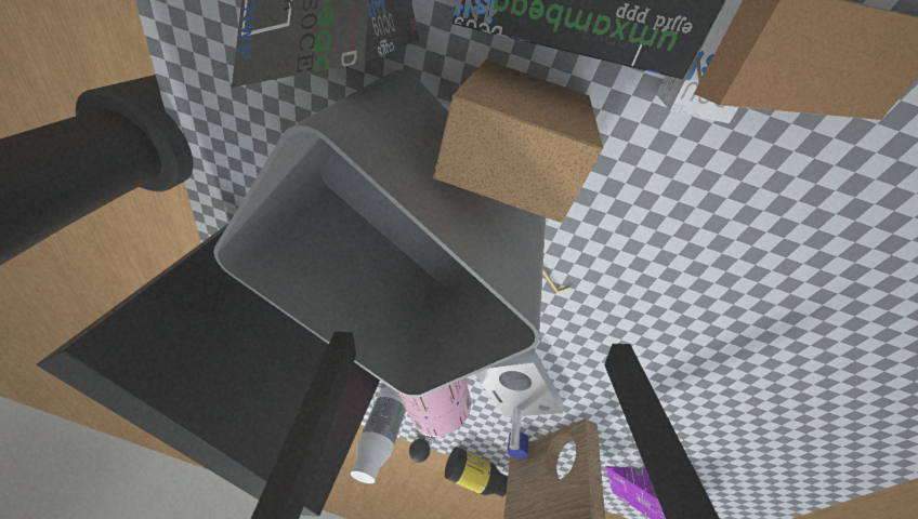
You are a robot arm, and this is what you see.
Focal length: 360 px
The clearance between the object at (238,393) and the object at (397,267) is 80 mm.
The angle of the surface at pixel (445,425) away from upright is 61°.
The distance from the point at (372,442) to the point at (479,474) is 189 mm.
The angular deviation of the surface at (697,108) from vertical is 90°.
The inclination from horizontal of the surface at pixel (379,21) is 90°.
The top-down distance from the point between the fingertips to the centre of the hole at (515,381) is 235 mm.
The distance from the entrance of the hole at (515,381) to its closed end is 15 mm.
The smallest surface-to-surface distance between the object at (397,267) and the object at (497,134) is 6 mm.
